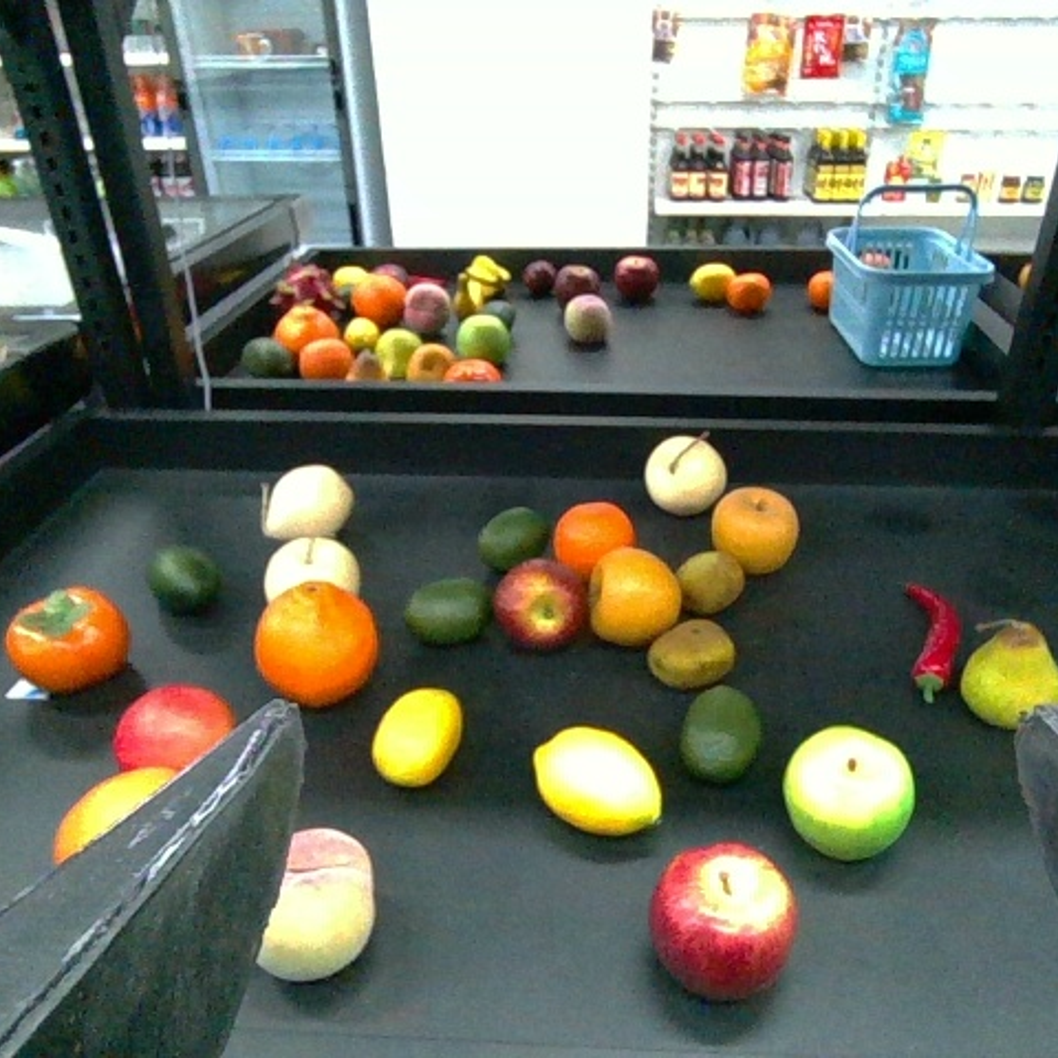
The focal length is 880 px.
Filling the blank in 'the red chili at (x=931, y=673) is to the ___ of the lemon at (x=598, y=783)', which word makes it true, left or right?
right
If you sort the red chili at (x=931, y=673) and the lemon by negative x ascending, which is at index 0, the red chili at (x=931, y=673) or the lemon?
the red chili
